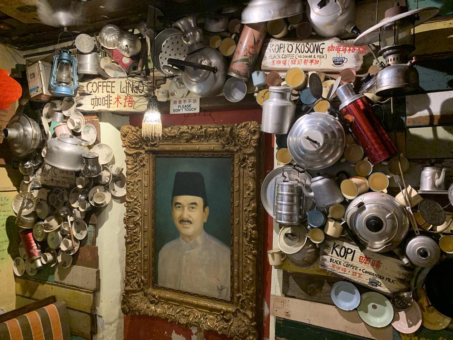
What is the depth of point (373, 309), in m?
1.631
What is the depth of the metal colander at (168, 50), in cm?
210.5
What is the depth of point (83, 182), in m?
2.426
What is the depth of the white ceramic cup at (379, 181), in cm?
156.4
